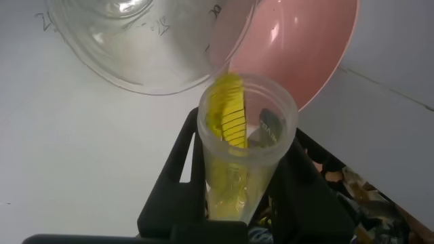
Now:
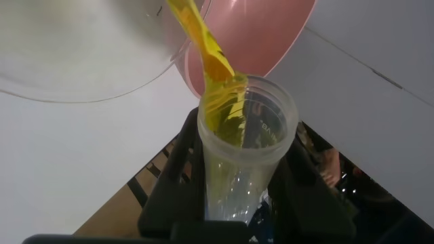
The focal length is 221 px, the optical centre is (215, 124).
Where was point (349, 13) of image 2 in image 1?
[390, 49]
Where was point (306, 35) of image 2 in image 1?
[346, 74]
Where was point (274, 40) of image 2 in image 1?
[311, 73]
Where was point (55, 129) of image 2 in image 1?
[109, 144]
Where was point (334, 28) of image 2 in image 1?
[375, 65]
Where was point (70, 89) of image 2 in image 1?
[127, 109]
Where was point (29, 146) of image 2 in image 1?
[87, 157]
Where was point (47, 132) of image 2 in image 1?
[103, 146]
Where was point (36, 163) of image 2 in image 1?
[89, 174]
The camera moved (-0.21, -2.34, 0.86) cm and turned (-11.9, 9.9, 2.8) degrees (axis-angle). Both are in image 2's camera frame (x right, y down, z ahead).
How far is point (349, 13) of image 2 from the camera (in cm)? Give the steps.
Same point in image 1: (390, 49)
Lens distortion: small
Without the rotation = (390, 49) rotated by (11.9, -9.9, -2.8) degrees = (343, -2)
Disparity in y = -2 - 13 = -15 px
Pixels from centre = -2 - 124 = -126 px
Depth = (focal length * move down - pixels from centre * move ahead) / disparity = (221 * (-2.34) - (-126) * 0.86) / (-15) = (-517.14 - (-108.36)) / (-15) = -408.78 / (-15) = 27.3 cm
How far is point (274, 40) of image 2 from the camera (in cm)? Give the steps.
Same point in image 1: (311, 73)
Lens distortion: small
Without the rotation = (311, 73) rotated by (11.9, -9.9, -2.8) degrees = (270, 22)
Disparity in y = 22 - 40 = -18 px
Pixels from centre = 22 - 124 = -102 px
Depth = (focal length * move down - pixels from centre * move ahead) / disparity = (221 * (-2.34) - (-102) * 0.86) / (-18) = (-517.14 - (-87.72)) / (-18) = -429.42 / (-18) = 23.9 cm
